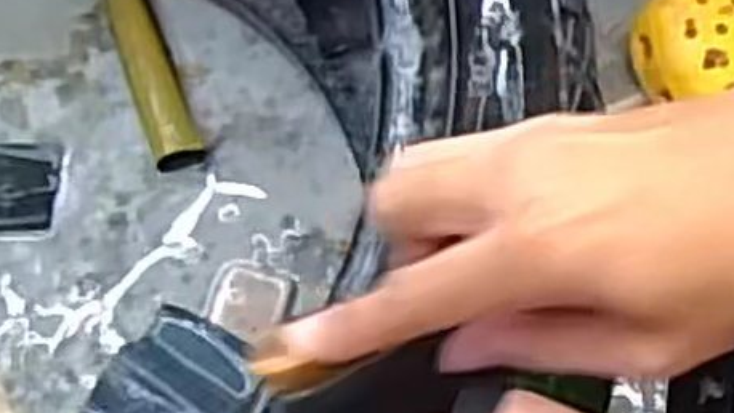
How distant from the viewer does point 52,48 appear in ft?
2.468

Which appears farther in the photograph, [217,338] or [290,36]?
[290,36]

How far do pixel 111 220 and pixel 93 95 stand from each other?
0.090 metres

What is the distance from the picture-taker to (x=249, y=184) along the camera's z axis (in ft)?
2.297

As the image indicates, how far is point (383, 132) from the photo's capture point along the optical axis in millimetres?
440

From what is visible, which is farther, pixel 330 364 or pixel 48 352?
pixel 48 352

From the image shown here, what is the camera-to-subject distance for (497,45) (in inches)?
17.15

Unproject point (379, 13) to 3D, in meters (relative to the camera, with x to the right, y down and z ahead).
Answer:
(0.005, -0.077, 0.468)

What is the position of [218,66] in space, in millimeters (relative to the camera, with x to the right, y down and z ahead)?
(-93, -88, 739)

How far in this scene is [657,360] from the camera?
0.291 meters

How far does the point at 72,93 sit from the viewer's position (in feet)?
2.392

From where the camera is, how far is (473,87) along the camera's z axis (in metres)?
0.429

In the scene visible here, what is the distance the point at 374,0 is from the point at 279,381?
0.639 feet

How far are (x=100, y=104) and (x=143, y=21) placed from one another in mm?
58

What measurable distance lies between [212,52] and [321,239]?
0.494 ft

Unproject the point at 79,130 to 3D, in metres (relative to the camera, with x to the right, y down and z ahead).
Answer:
(-0.176, -0.046, 0.719)

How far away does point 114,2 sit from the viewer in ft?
2.405

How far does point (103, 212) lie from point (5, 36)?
148 millimetres

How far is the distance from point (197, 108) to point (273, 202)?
0.274 ft

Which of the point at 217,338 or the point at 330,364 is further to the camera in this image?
the point at 217,338

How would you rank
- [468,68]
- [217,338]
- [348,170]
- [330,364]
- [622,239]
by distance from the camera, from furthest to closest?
[348,170] > [217,338] > [468,68] > [330,364] > [622,239]

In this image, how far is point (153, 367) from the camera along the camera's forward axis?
61.5 cm

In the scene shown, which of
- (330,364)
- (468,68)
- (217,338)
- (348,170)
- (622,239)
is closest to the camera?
(622,239)
